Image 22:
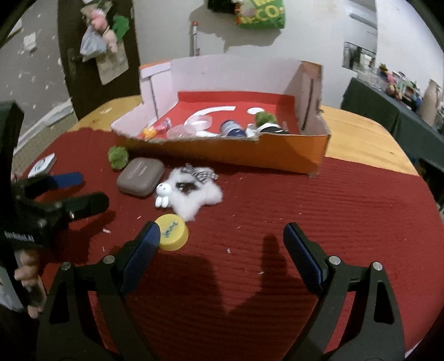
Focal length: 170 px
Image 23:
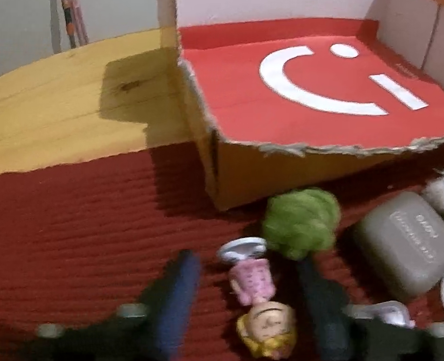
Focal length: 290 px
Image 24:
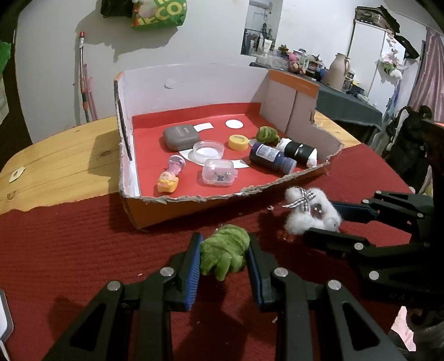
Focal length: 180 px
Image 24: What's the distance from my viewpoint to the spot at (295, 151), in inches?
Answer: Roughly 9.2 inches.
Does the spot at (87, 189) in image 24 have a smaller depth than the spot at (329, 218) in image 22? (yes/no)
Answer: No.
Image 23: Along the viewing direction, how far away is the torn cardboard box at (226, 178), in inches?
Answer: Roughly 4.9 inches.
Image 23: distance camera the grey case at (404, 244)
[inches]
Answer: Roughly 4.2 inches.
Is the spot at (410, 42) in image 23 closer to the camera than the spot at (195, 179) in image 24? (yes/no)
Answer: No.
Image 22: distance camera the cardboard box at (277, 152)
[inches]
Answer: Roughly 6.2 inches.
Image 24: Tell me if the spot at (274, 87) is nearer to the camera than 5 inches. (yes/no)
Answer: No.
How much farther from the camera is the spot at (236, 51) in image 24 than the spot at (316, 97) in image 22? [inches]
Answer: 36.3 inches.
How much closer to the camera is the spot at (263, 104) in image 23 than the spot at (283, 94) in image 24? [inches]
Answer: 3.8 inches.
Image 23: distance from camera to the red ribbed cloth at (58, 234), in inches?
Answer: Roughly 5.4 inches.
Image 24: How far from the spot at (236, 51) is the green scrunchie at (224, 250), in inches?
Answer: Roughly 56.7 inches.
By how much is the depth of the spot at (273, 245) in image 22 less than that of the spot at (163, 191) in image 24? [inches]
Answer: 2.0 inches.
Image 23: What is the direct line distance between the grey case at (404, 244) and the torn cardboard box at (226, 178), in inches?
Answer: Roughly 3.4 inches.
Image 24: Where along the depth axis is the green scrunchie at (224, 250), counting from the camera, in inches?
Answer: Roughly 3.9 inches.
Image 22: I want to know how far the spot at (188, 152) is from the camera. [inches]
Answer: Roughly 7.2 inches.
